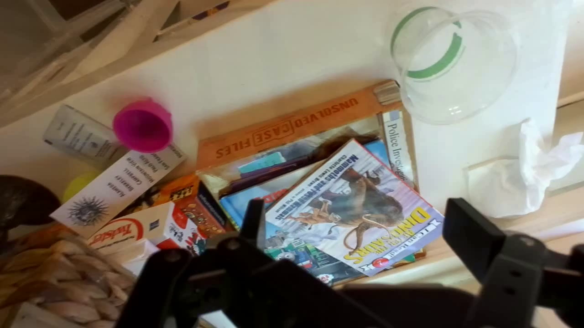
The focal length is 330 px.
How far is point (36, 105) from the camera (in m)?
0.379
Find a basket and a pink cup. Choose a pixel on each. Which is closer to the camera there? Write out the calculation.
Basket: at (69, 285), depth ≈ 30.1 cm
Pink cup: at (143, 125), depth ≈ 38.4 cm
Depths: 30.1 < 38.4
Closer to the camera: basket
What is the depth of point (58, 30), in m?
1.248
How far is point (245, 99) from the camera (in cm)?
38.4
